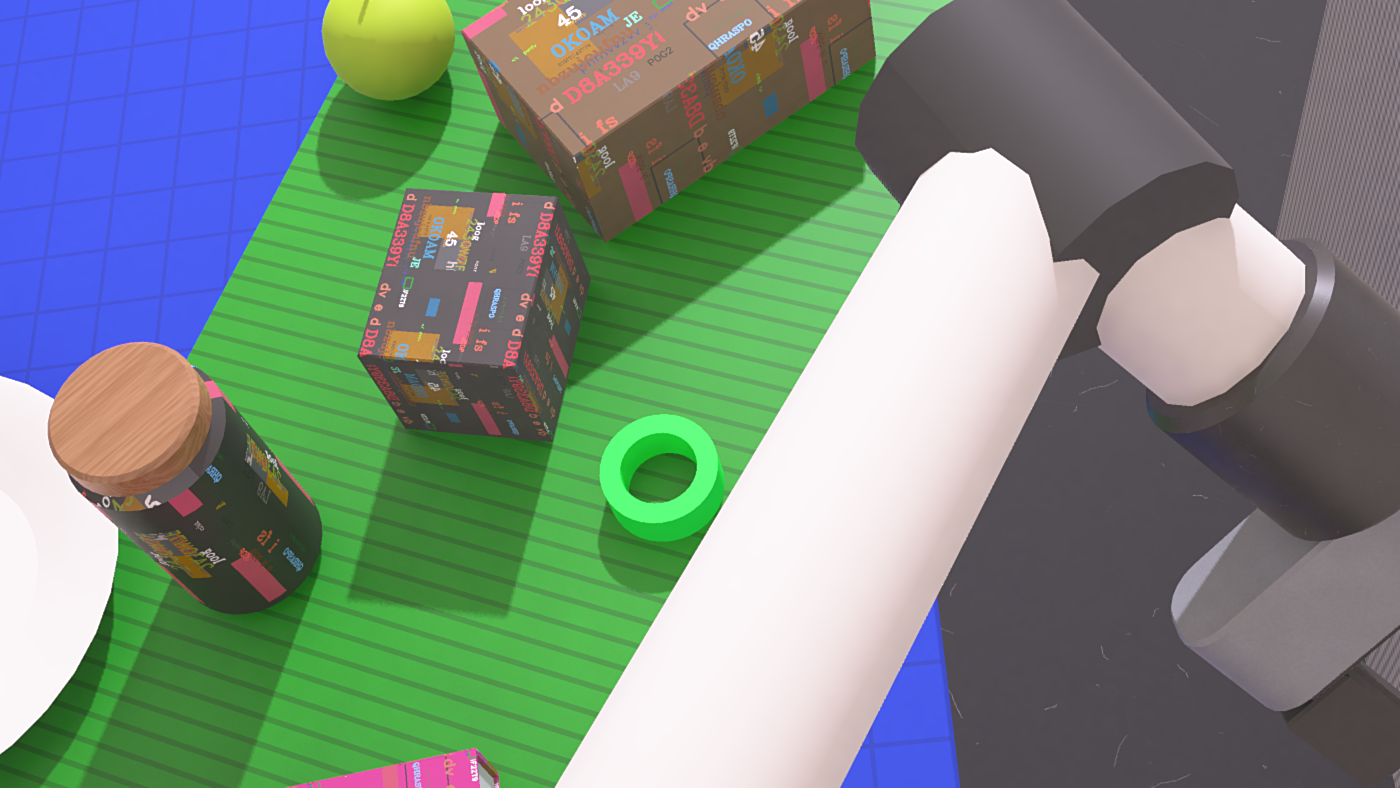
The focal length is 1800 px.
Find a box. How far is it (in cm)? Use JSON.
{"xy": [477, 314], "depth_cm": 72.3}
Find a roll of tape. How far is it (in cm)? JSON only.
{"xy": [646, 446], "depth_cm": 74.6}
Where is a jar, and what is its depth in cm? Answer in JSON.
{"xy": [185, 477], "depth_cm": 65.4}
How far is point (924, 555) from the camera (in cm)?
38.4
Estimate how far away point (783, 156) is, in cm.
81.7
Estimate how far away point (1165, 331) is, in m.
0.457
